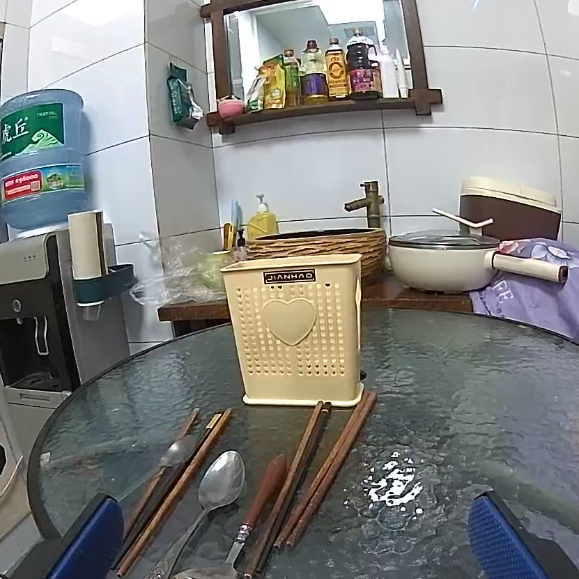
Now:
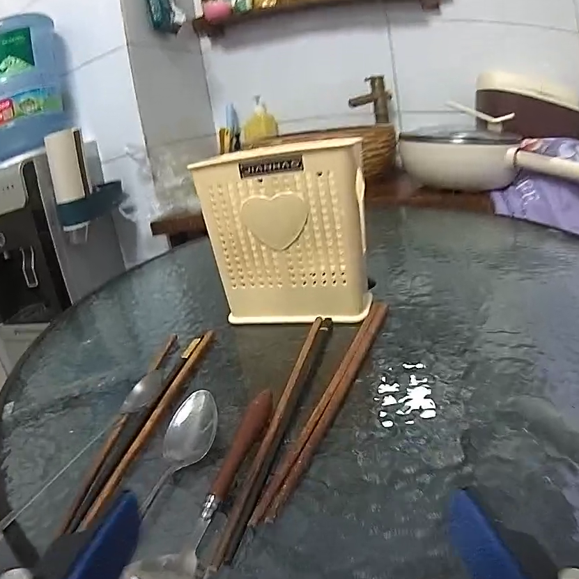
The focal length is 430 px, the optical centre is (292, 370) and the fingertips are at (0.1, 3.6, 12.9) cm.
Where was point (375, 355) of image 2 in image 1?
[366, 431]
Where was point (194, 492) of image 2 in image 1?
[224, 528]
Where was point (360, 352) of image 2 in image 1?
[354, 429]
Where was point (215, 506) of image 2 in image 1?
[247, 533]
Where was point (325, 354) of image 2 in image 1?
[325, 430]
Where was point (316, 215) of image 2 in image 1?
[323, 318]
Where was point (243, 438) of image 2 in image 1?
[265, 488]
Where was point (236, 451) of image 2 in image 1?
[261, 497]
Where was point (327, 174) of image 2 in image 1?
[333, 285]
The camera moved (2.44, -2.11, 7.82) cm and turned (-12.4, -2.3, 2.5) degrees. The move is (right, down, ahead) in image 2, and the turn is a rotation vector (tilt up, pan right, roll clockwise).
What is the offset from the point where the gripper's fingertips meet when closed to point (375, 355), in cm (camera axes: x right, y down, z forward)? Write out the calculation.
Match in image 1: (366, 431)
Lens distortion: too large to triangulate
Depth ≈ 32.6 cm
Right of the camera = (x - centre x) * depth / focal length = (375 - 292) * 32.6 / 430 = 6.3 cm
Down from the camera = (y - centre y) * depth / focal length = (355 - 370) * 32.6 / 430 = -1.1 cm
From the fingertips = (right, down, depth) - fingertips = (6.3, -1.1, 32.6) - (0.1, 3.6, 12.9) = (6.2, -4.7, 19.7) cm
Is that point where the fingertips would close? no
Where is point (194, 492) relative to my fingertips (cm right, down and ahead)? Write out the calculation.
Match in image 1: (224, 528)
Lens distortion: small
With the camera's turn undone = (224, 528) rotated by (12.4, 2.3, -2.5) degrees = (249, 430)
Disparity in y = 430 - 492 = -62 px
Pixels from centre = 430 - 370 = 60 px
Depth = (focal length * move down - pixels from centre * move ahead) / disparity = (430 * (-2.11) - 60 * 7.82) / (-62) = (-907.3 - 469.2) / (-62) = -1376.5 / (-62) = 22.2 cm
Right of the camera ≈ -5.4 cm
Down from the camera ≈ 6.7 cm
From the fingertips = (right, down, depth) - fingertips = (-5.4, 6.7, 22.2) - (0.1, 3.6, 12.9) = (-5.5, 3.1, 9.3) cm
Is that point where the fingertips would close? no
